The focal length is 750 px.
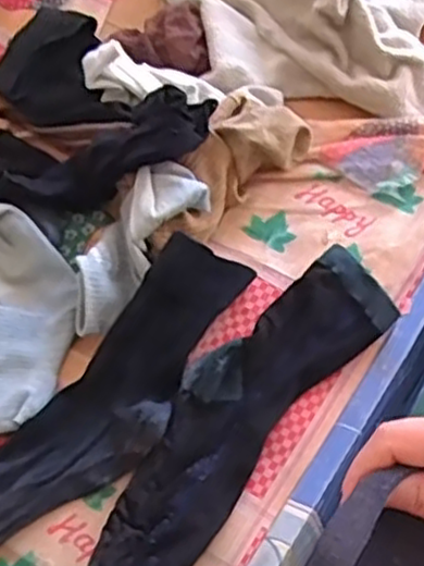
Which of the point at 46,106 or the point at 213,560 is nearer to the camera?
the point at 213,560

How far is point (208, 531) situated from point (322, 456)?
3.74 inches

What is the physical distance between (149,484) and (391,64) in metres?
0.393

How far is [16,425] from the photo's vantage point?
543 millimetres

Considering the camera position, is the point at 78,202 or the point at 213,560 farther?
the point at 78,202

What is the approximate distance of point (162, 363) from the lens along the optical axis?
0.544 m

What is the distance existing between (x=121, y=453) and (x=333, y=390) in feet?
0.516

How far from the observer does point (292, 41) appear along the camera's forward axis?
2.161 feet

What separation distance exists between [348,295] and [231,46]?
9.98 inches

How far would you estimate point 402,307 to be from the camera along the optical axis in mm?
557

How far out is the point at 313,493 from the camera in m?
0.504

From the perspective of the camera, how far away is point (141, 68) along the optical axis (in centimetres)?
65.5

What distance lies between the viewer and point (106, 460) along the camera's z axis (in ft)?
1.715

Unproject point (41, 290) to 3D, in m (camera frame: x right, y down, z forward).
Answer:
(-0.130, 0.008, 0.606)

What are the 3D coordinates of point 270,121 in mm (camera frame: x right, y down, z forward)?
(47, -123, 595)

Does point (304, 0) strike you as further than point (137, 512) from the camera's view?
Yes

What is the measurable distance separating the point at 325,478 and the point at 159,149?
270 mm

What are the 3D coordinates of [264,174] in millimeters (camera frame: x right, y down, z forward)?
(45, -87, 628)

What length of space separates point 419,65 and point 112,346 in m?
0.349

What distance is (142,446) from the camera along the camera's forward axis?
51.3 centimetres

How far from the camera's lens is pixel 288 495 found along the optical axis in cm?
50.6
